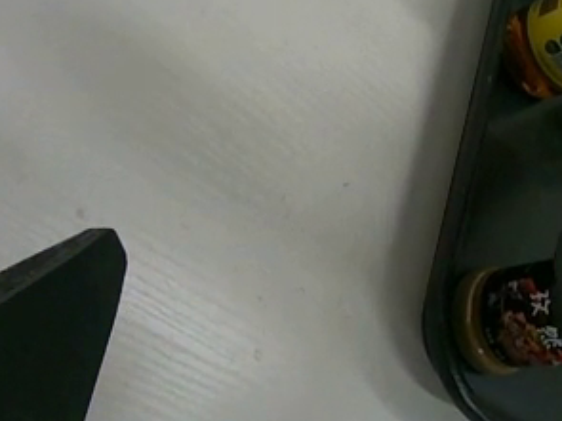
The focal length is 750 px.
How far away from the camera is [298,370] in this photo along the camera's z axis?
9.34 inches

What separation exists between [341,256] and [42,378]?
14.7 cm

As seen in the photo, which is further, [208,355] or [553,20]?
[553,20]

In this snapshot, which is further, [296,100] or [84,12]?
[296,100]

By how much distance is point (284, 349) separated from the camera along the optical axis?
0.236m

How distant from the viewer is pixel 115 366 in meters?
0.207

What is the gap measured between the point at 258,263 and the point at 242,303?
14 millimetres

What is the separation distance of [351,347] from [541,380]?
97mm

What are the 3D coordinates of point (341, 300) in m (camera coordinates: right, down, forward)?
(0.021, 0.030, 0.253)

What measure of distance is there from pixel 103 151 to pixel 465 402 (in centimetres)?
14.0

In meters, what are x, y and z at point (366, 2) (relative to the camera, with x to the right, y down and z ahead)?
(0.034, -0.083, 0.289)

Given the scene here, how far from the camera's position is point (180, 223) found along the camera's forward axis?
22.6 cm

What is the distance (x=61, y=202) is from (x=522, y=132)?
20.9cm

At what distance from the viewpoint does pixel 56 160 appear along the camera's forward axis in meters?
0.209

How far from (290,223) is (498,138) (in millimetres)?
120

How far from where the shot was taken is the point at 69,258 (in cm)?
13.1

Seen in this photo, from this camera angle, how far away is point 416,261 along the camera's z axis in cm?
27.5

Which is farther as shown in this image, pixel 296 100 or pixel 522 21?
pixel 522 21

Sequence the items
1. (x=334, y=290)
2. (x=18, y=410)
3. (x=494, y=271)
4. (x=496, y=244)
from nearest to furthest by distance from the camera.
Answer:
(x=18, y=410), (x=334, y=290), (x=494, y=271), (x=496, y=244)

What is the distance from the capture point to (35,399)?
0.389 ft

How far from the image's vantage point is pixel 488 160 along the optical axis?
0.309 metres

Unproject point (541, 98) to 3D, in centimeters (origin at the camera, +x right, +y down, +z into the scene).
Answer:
(12.4, -5.3, 34.0)

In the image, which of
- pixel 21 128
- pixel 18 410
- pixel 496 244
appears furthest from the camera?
pixel 496 244
